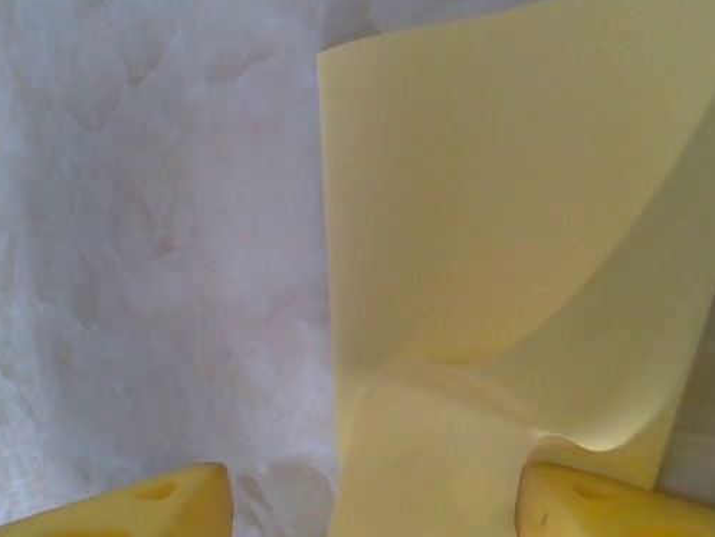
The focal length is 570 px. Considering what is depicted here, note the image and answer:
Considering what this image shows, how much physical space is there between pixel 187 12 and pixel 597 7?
0.093 m

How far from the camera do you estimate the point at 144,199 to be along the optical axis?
6.27 inches

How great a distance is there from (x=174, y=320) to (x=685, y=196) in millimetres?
134

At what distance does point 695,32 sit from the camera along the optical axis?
0.209 feet

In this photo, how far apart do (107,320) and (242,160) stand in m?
0.100

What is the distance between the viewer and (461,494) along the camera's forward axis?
0.098 meters

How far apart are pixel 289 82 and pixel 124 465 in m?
0.167

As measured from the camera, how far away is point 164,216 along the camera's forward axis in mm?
154

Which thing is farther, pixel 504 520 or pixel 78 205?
pixel 78 205

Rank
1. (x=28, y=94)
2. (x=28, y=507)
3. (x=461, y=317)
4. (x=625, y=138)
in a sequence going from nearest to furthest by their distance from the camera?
(x=625, y=138) → (x=461, y=317) → (x=28, y=94) → (x=28, y=507)

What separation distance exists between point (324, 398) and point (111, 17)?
0.114 m

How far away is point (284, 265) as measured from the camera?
4.86 inches

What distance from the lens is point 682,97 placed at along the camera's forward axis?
0.065 m

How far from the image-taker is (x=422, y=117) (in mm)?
90

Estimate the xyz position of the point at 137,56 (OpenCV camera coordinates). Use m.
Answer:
(-0.056, -0.054, 0.147)

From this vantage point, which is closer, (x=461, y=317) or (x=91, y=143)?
(x=461, y=317)

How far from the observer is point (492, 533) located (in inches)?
3.75

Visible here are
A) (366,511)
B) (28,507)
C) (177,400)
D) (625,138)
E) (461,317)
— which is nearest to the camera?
(625,138)

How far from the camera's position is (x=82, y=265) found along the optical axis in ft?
0.653

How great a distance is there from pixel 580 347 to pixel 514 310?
1.1 cm

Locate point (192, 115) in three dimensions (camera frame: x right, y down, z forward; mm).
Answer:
(-39, -36, 135)

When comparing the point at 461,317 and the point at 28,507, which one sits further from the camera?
the point at 28,507

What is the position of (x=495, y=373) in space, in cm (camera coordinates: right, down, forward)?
(2.2, 1.7, 8.9)
